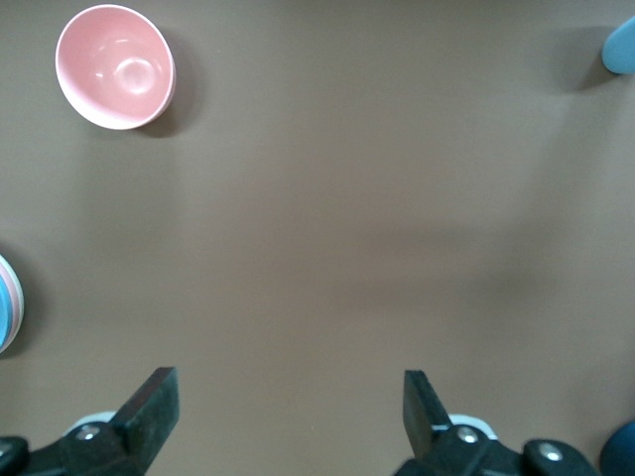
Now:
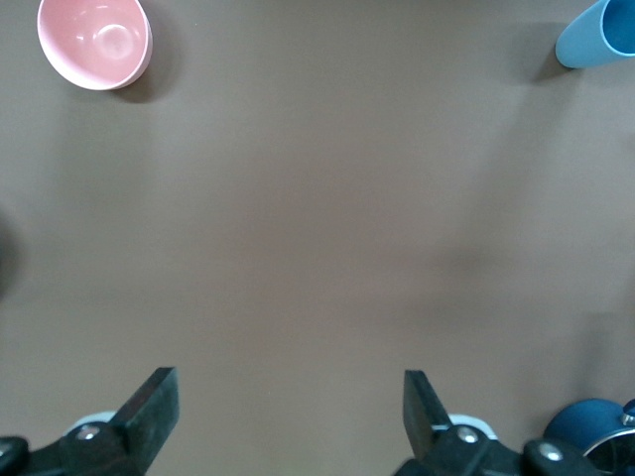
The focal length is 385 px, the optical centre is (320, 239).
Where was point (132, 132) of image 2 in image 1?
[157, 168]
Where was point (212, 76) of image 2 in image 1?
[239, 105]
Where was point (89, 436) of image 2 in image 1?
on the gripper
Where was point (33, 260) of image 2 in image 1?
[61, 306]
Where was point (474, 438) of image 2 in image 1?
on the gripper
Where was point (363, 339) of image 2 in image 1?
[409, 367]
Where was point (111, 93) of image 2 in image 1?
[134, 130]
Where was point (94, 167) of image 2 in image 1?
[119, 206]
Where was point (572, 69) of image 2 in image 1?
[621, 75]
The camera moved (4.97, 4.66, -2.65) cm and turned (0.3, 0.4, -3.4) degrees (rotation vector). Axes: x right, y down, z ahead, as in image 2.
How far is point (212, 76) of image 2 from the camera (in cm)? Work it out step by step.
Match in image 1: (239, 105)
Lens distortion: small
Without the rotation = (239, 105) rotated by (-0.3, -0.4, 3.4) degrees = (244, 102)
Parallax in x = 244 - 212 = 32 px
Pixels from centre = 244 - 320 = -76 px
Depth = (focal length * move right - pixels from centre * move ahead) / parallax = (385 * 4.97 - (-76) * (-2.65)) / 32 = (1913.45 - 201.4) / 32 = 1712.05 / 32 = 53.5 cm
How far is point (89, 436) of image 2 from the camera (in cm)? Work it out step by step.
Match in image 1: it moves with the camera, so can't triangulate
Depth ~ 10.3 cm
